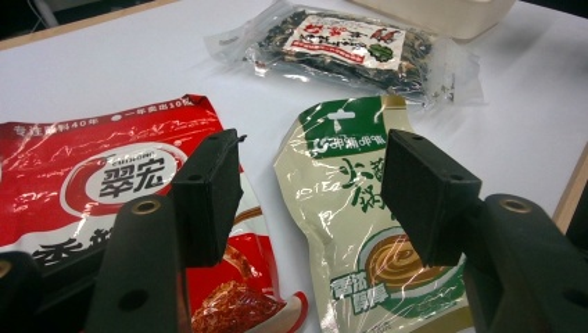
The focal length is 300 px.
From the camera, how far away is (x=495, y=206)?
0.072 m

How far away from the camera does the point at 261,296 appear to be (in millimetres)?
150

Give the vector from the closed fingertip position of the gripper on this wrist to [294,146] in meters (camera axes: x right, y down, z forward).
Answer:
(-0.004, -0.010, 0.113)

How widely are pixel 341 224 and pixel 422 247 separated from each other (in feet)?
0.323

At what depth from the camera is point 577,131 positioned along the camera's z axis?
280 mm

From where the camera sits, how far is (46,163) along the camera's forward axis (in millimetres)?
217

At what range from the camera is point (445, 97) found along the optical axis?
277 millimetres

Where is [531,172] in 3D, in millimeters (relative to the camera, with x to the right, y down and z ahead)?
(193, 5, 243)

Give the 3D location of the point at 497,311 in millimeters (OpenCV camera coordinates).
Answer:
(42, 30, 61)

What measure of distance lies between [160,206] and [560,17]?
628mm

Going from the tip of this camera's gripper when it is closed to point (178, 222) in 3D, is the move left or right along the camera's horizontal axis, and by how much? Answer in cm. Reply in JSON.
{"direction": "left", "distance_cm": 3.4}

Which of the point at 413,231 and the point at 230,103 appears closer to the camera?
the point at 413,231

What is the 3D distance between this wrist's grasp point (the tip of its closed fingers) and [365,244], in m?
0.096

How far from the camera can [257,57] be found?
0.310 m

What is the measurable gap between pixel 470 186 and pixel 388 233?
0.386 ft

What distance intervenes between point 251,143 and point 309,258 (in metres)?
0.114

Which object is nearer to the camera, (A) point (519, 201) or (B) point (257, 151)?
(A) point (519, 201)

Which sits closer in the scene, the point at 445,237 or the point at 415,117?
the point at 445,237

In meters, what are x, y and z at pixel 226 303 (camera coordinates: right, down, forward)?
(-0.032, 0.065, 0.144)

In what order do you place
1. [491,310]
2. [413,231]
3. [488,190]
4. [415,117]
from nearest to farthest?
[491,310], [413,231], [488,190], [415,117]

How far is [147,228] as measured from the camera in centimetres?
6.9

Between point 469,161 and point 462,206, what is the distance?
0.646 feet

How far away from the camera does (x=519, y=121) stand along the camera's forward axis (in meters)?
0.285

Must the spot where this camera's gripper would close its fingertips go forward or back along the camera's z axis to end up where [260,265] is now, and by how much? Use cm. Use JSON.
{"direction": "forward", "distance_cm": 5.8}

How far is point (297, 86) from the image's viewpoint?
306 mm

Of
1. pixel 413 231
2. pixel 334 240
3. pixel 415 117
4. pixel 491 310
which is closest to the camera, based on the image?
pixel 491 310

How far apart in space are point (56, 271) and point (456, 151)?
27.0 cm
